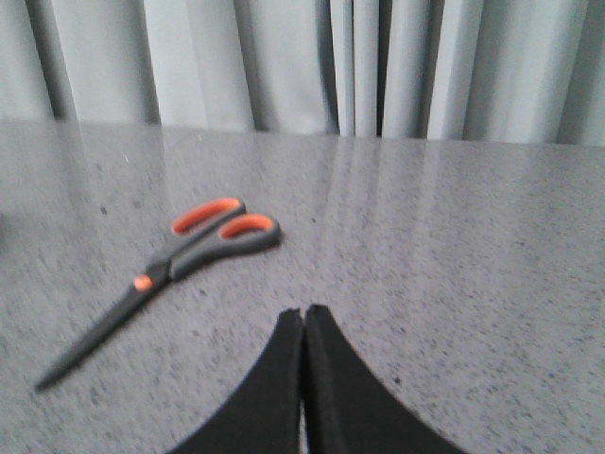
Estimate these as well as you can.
Operator: would 500 millimeters of forward travel leave the gripper short of the scissors handle seen at (252,232)
a) Yes b) No
Robot: b)
Operator: Which side would I find the scissors handle seen at (252,232) on relative to my fingers, left or right?
a) right b) left
Robot: b)
